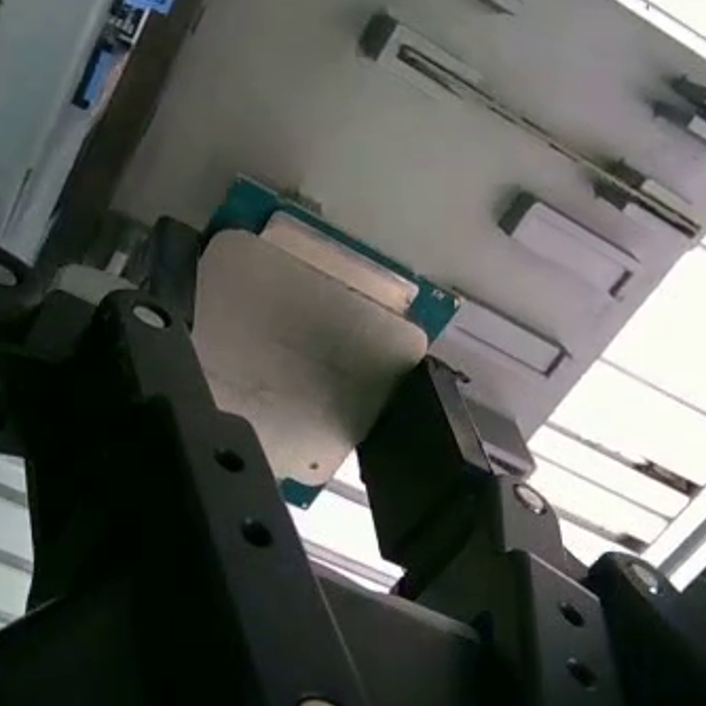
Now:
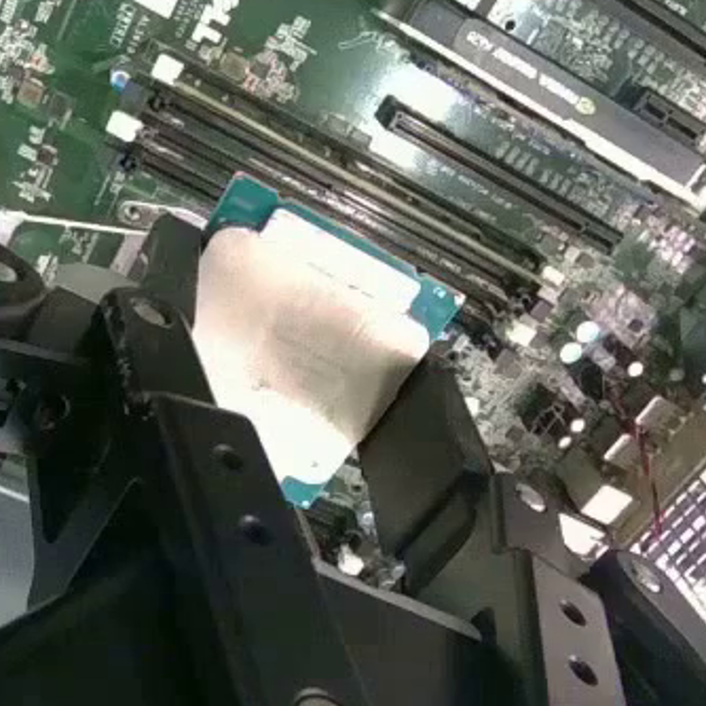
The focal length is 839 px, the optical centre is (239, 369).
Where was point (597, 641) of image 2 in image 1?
on the gripper
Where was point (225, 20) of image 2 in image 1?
out of view
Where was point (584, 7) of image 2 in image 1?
out of view
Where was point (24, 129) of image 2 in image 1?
out of view
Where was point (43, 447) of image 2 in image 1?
on the gripper
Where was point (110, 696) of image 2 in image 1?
on the gripper
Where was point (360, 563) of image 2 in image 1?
out of view
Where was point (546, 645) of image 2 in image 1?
on the gripper
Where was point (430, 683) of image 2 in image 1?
on the gripper
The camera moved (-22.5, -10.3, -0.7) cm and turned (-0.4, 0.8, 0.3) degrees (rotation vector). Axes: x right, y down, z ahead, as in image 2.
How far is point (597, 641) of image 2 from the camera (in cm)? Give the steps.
In image 1: it moves with the camera, so can't triangulate
Estimated depth ≈ 9.1 cm
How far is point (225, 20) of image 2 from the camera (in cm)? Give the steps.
In image 1: out of view, so can't triangulate
Estimated depth ≈ 25.3 cm
